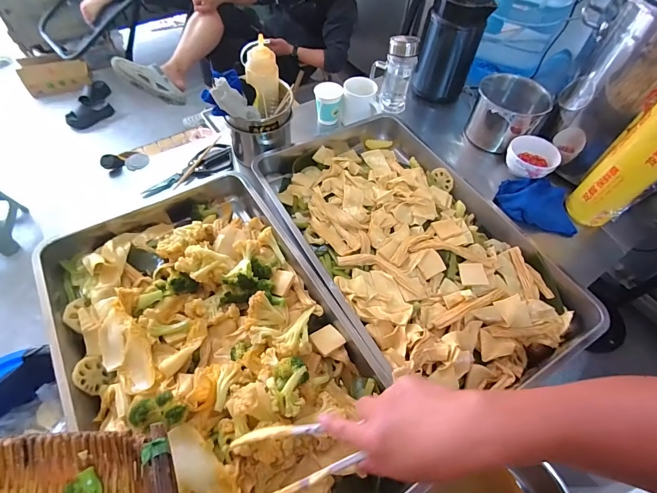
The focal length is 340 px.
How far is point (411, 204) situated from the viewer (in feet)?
2.344

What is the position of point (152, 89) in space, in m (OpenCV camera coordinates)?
(-0.757, -0.675, 1.477)

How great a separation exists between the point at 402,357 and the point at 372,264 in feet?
0.576

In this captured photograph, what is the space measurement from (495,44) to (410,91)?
1.696ft

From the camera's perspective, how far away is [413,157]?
2.750 feet

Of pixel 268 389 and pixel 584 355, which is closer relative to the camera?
pixel 268 389

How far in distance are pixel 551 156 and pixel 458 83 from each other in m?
0.342

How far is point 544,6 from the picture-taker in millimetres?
1053

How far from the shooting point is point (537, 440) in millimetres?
278

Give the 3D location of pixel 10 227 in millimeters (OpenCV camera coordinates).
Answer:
(-1471, -89, 1586)

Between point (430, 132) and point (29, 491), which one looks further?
point (430, 132)

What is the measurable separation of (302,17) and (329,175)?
58.82 inches

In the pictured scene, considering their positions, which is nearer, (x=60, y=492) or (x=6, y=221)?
(x=60, y=492)

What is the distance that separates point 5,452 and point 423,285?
58.1 centimetres

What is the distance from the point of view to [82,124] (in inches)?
82.38

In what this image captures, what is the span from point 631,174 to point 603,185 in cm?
5.1

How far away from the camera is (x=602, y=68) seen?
0.763 metres

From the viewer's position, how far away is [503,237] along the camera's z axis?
2.348ft

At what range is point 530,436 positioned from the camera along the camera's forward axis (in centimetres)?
28.0

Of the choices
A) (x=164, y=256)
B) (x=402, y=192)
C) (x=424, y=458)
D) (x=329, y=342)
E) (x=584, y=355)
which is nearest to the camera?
(x=424, y=458)

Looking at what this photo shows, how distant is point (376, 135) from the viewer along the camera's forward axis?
0.898 m

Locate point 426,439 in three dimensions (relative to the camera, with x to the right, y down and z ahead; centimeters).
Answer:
(8.2, 16.1, 28.7)

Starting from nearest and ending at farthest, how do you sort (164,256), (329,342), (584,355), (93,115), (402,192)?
(329,342) → (164,256) → (402,192) → (584,355) → (93,115)
